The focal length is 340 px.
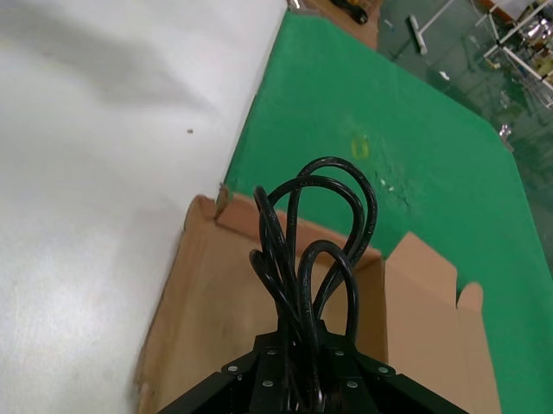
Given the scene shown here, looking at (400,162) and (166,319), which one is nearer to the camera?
(166,319)

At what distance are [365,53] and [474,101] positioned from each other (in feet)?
9.205

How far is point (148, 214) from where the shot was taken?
12.95 inches

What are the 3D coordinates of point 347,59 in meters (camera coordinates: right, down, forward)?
(0.129, -0.279, 0.625)

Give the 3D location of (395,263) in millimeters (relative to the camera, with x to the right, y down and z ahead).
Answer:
(129, 60, 372)

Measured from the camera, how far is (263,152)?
423mm

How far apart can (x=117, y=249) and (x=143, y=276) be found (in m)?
0.034

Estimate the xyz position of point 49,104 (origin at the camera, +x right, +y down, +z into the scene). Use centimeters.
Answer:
(-22.9, -10.5, 33.5)

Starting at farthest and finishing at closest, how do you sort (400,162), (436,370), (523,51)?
(523,51) > (400,162) > (436,370)

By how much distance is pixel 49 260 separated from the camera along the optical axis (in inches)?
10.80

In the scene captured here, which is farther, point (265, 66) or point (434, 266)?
point (265, 66)

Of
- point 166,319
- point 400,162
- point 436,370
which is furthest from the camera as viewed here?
point 400,162

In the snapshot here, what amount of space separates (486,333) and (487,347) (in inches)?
0.84

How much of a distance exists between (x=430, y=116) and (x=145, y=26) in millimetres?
532

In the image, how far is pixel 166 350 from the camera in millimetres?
259

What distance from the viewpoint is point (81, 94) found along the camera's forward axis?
1.170 ft

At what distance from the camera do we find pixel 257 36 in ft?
1.783

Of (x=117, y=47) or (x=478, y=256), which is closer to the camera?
(x=117, y=47)

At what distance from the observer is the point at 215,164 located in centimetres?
39.1

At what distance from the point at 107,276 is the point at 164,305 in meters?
0.072

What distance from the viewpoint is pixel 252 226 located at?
1.116 ft

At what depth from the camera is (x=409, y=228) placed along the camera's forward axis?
48.7 cm

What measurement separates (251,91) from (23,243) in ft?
1.076
